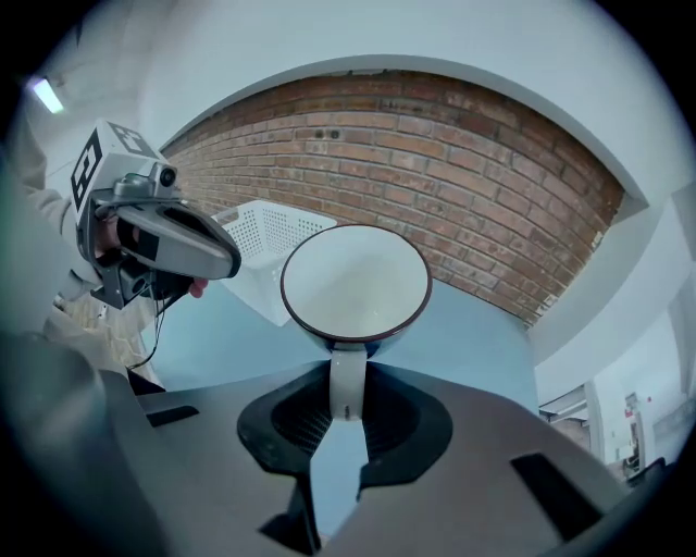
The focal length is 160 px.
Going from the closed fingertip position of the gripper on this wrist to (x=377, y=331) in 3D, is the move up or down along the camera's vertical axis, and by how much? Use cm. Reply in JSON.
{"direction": "up", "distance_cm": 2.8}

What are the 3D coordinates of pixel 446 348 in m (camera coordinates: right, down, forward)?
(0.281, 0.191, 0.411)

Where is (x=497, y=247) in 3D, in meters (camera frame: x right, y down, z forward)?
(0.526, -0.121, 0.455)

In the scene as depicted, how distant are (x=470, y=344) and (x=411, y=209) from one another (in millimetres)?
492

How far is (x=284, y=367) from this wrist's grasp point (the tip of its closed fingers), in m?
0.302

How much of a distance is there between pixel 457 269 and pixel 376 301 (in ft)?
2.109

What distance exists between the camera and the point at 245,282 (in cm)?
31.3

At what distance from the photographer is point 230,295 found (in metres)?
0.447

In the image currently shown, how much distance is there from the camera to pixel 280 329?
402 mm

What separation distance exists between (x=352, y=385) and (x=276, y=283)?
27.8 cm

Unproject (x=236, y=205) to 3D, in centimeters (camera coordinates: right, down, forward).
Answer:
(-79.1, -54.7, 97.7)

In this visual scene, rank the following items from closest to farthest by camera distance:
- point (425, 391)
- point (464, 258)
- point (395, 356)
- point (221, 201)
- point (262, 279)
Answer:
point (425, 391) < point (262, 279) < point (395, 356) < point (464, 258) < point (221, 201)

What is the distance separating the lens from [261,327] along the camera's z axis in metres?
0.395

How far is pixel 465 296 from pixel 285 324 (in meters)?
0.670

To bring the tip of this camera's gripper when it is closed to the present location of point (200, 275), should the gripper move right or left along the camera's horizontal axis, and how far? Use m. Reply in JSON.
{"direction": "left", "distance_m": 0.102}

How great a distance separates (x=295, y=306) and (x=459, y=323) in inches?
22.68

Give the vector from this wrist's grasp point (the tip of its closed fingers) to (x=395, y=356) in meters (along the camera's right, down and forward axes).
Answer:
(0.126, 0.135, 0.280)

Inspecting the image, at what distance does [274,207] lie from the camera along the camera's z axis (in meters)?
0.488

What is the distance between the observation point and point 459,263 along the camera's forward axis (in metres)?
0.560

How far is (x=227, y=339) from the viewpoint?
352 mm

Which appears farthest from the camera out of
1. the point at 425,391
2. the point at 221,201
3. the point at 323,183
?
the point at 221,201

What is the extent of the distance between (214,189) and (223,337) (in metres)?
1.330

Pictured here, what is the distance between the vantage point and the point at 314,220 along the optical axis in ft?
1.454

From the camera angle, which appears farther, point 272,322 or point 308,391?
point 272,322

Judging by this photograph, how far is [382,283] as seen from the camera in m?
0.094

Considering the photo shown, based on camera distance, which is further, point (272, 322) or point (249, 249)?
point (249, 249)

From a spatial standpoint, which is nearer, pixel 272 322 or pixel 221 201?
pixel 272 322
